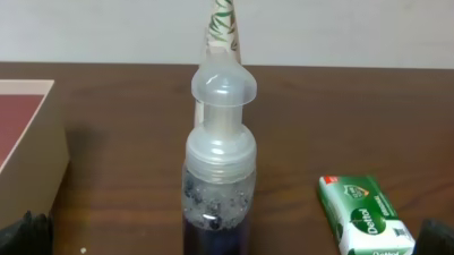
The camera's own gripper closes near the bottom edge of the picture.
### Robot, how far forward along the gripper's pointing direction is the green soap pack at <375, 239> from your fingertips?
0.144 m

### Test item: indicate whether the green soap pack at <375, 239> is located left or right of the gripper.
Right

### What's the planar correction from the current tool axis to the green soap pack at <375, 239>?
0.109 m right / 0.135 m down

